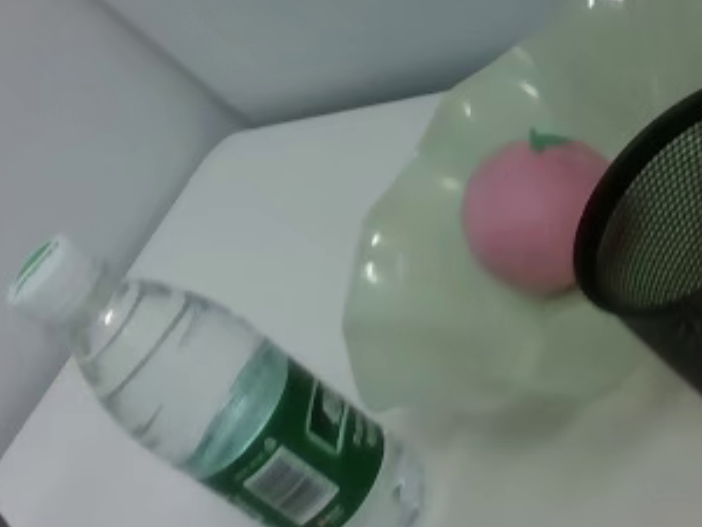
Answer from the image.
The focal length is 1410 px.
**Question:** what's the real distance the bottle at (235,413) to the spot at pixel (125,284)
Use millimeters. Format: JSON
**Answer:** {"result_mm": 61}

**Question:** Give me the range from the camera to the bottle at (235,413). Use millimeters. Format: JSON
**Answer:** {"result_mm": 519}

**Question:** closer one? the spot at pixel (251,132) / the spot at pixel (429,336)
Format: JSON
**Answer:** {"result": "spot at pixel (429,336)"}

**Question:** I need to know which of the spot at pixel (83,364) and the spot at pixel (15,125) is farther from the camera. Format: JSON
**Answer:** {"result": "spot at pixel (15,125)"}

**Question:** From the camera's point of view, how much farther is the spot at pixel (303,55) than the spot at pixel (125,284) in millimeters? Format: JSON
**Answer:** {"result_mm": 367}

